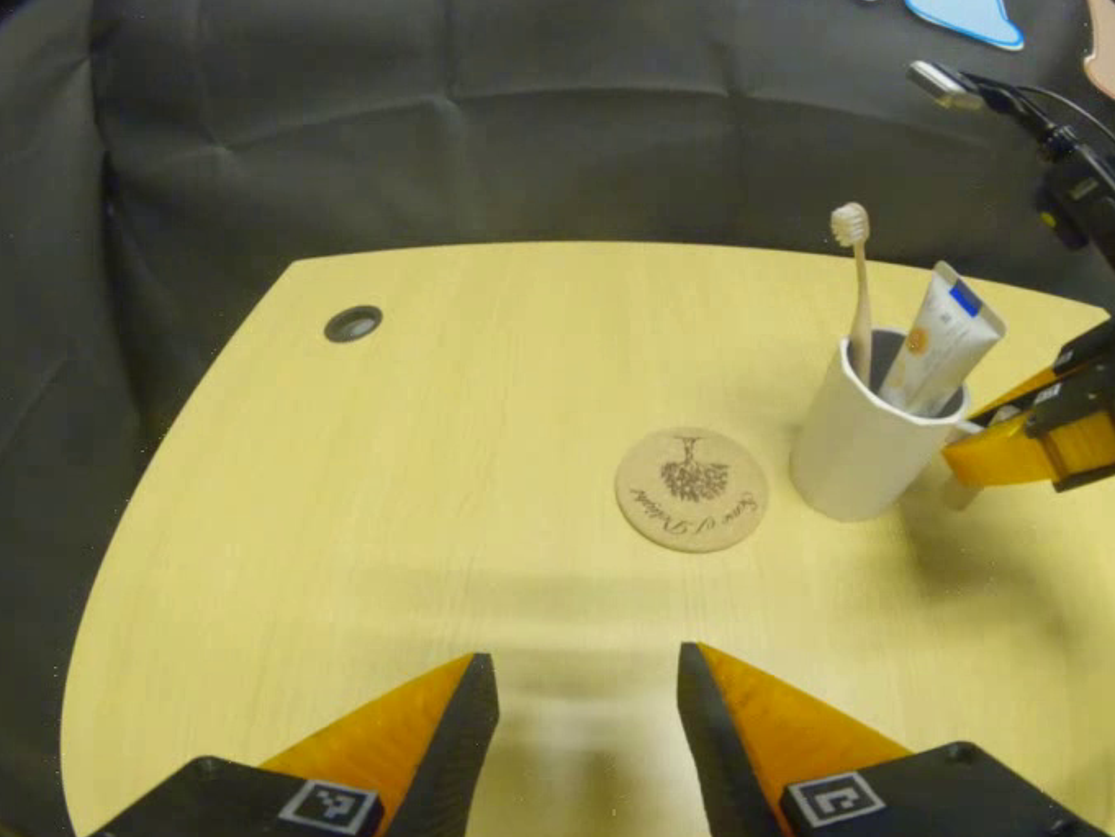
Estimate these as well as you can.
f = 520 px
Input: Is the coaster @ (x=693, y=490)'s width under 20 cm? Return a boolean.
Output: True
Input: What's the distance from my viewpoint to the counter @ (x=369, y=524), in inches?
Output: 13.3 in
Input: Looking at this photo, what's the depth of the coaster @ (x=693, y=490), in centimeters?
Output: 34.1 cm
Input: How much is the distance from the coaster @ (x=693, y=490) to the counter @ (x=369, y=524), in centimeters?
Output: 22.2 cm
